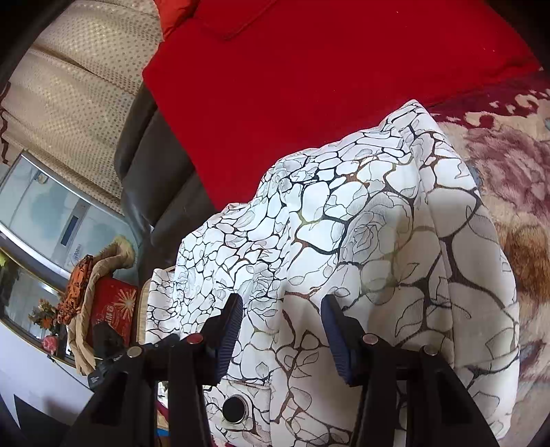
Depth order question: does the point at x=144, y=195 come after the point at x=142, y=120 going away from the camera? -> Yes
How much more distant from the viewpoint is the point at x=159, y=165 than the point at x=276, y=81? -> 0.267 metres
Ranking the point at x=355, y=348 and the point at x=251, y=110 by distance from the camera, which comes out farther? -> The point at x=251, y=110
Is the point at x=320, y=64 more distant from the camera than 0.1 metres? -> Yes
